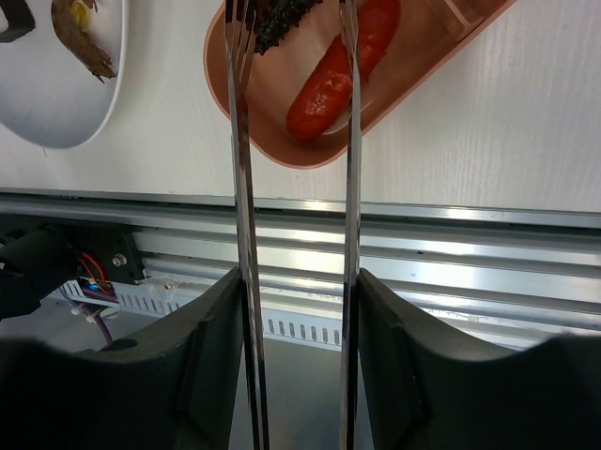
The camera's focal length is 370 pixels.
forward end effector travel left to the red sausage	11 cm
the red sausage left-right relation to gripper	right
